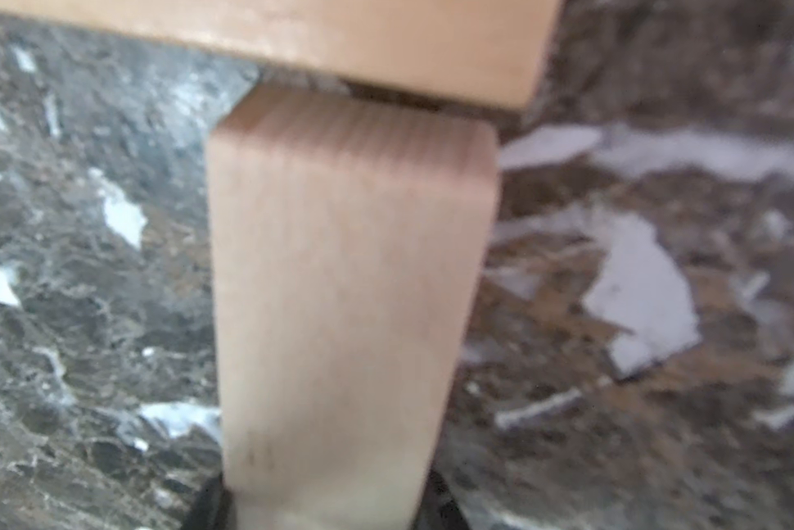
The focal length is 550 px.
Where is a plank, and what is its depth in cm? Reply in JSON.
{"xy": [336, 365], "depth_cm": 6.6}
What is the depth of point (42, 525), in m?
0.15
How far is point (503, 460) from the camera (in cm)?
8.9
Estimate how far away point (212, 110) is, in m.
0.07
